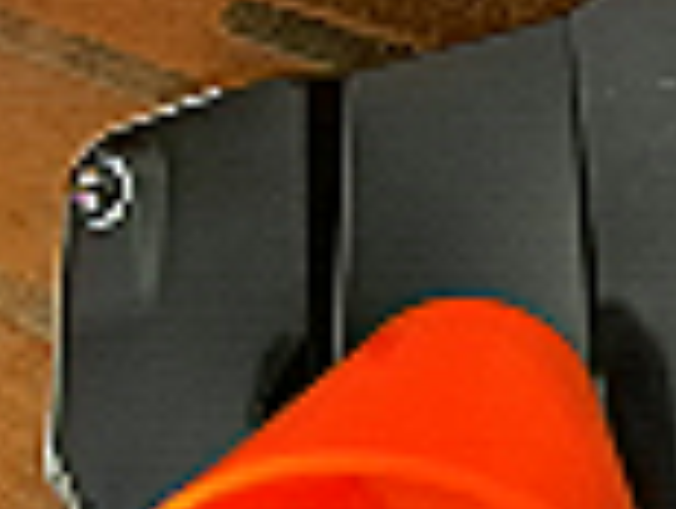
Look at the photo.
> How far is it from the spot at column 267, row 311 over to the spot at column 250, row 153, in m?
0.113 metres or so.
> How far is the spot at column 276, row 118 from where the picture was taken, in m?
The camera is 0.567 metres from the spot at column 276, row 118.
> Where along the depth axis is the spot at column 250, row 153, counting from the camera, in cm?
About 57.6 centimetres from the camera.
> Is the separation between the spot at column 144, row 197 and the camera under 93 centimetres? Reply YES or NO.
YES
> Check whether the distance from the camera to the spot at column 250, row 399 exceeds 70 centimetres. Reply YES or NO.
NO
